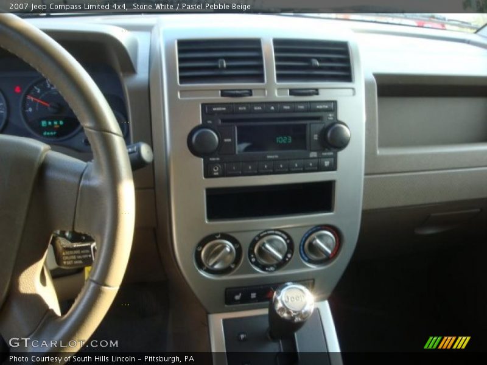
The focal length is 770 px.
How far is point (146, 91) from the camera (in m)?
1.073
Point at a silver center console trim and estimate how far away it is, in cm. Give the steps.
Pixel: (191, 165)
Edges: (230, 14), (264, 303)
Size in the image = √((264 - 230)² + (303 - 14)²) = 291 px
Actual size ≈ 41.9 cm
Depth = focal length · actual size / size in the image = 770 · 41.9 / 291 = 110.9 cm
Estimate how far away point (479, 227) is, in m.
1.448
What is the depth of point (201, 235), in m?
1.104
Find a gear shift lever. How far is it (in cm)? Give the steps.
Pixel: (289, 309)
Edges: (274, 339), (302, 285)
Size in the image = √((302 - 274)² + (339 - 285)²) = 61 px
Actual size ≈ 8.5 cm
Depth = focal length · actual size / size in the image = 770 · 8.5 / 61 = 107.3 cm
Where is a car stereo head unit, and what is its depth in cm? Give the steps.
Pixel: (268, 137)
Edges: (187, 141), (349, 134)
Size in the image = √((349 - 187)² + (141 - 134)²) = 162 px
Actual size ≈ 22.9 cm
Depth = focal length · actual size / size in the image = 770 · 22.9 / 162 = 108.8 cm
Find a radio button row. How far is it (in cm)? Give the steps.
Pixel: (270, 107)
Edges: (204, 109), (333, 106)
Size in the image = √((333 - 204)² + (109 - 106)²) = 129 px
Actual size ≈ 18.1 cm
Depth = focal length · actual size / size in the image = 770 · 18.1 / 129 = 108.0 cm
